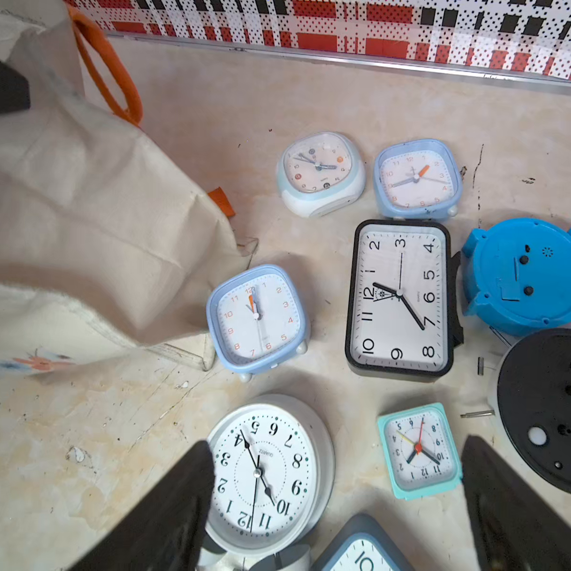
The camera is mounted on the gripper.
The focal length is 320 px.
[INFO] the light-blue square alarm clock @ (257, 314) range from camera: 31.7 cm
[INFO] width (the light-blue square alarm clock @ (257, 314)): 9.1 cm
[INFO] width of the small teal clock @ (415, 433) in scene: 6.1 cm
